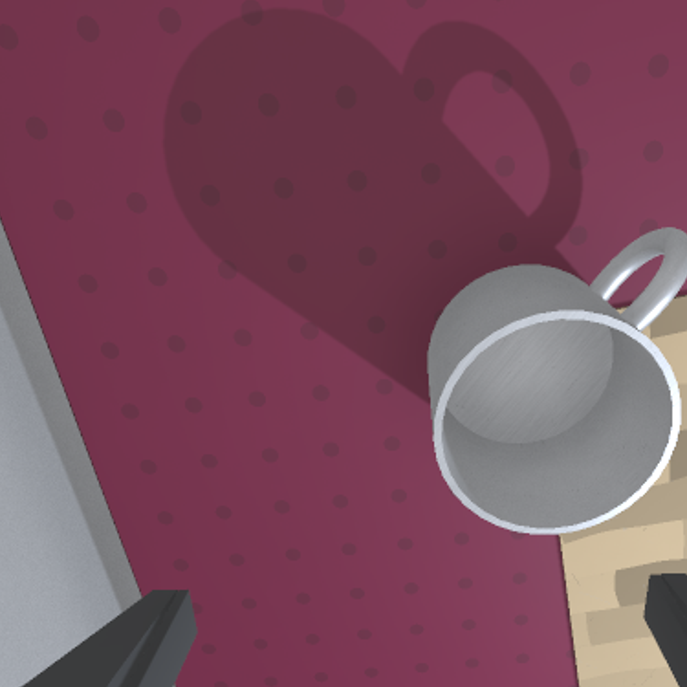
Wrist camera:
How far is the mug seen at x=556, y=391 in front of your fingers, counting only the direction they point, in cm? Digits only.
18.6
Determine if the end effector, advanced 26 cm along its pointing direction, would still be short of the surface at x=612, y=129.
No
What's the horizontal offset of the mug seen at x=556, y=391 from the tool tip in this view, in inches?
right by 2.7
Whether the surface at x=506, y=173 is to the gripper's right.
Yes
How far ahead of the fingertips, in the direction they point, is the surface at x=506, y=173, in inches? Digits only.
7.4
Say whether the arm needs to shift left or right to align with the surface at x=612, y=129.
right
